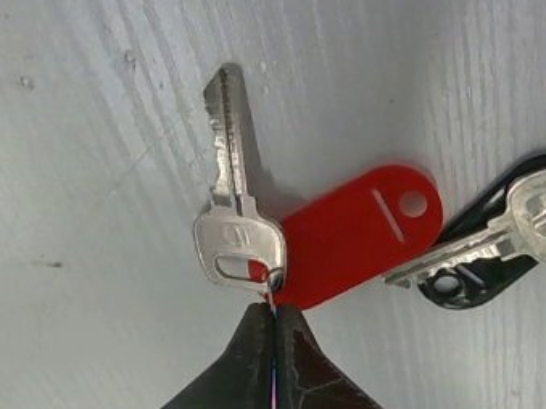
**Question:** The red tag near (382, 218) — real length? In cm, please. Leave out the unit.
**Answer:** 3.9

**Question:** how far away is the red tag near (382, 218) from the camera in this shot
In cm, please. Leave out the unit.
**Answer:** 14.4

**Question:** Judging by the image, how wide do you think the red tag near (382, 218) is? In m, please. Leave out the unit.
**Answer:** 0.023

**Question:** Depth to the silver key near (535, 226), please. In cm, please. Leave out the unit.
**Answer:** 13.9

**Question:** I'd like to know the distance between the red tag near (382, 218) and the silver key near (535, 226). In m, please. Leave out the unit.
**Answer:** 0.034

